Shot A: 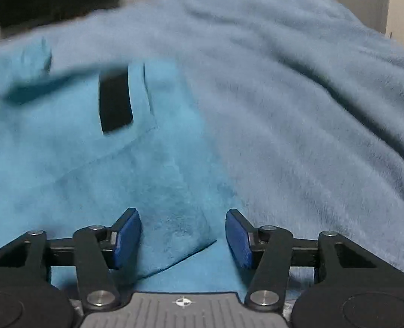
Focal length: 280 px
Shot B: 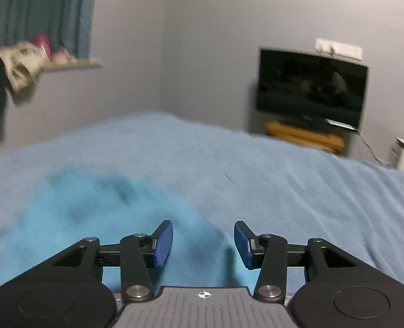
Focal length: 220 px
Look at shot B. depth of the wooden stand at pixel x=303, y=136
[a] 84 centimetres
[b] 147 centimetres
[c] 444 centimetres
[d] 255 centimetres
b
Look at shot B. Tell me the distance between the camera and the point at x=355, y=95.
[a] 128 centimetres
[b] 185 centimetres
a
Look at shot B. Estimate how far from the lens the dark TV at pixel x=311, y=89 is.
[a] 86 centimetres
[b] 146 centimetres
b
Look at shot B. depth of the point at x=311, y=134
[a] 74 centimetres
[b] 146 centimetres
b
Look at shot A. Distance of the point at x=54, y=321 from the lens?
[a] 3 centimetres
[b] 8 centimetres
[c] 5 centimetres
c
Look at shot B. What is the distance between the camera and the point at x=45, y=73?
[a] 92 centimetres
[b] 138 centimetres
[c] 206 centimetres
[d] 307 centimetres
b
